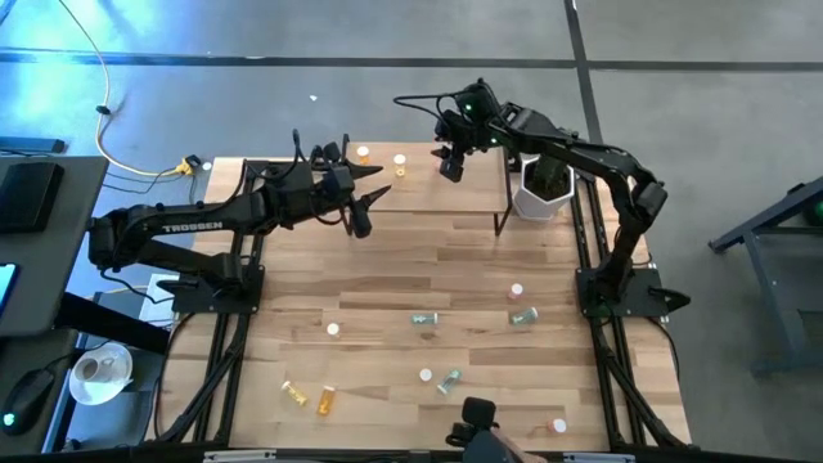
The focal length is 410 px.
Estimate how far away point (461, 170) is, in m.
0.891
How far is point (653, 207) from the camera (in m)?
0.694
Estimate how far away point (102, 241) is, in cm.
67.6
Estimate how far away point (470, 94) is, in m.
0.778
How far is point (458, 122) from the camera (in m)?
0.851
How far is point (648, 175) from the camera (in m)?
0.717
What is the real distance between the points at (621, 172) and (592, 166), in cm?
5.0
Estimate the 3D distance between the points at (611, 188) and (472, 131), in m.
0.291
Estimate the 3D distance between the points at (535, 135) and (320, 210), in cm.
41.7
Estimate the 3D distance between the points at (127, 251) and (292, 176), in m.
0.298
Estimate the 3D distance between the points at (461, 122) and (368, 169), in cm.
21.8
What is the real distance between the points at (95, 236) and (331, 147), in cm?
42.3
